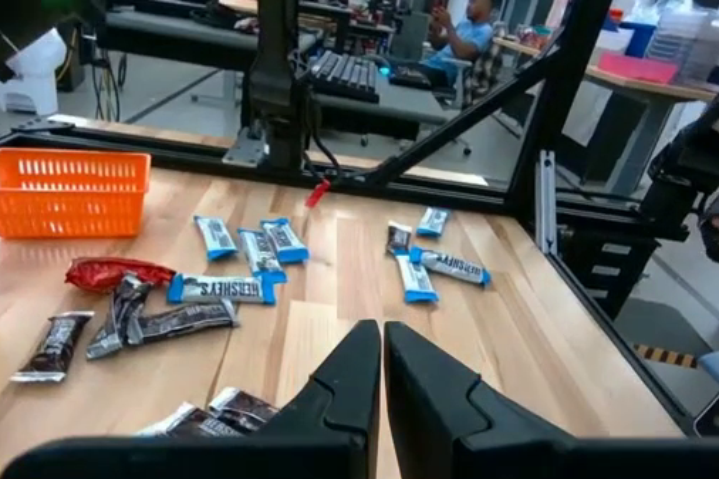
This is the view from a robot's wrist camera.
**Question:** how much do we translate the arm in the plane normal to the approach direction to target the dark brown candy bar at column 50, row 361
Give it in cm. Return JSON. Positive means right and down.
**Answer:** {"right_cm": -20.7, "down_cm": 11.4}

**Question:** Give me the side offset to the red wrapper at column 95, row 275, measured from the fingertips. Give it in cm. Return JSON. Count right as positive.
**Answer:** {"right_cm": -21.8}

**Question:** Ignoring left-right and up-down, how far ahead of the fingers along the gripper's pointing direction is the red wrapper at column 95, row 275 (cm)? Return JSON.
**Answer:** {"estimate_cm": 26.3}

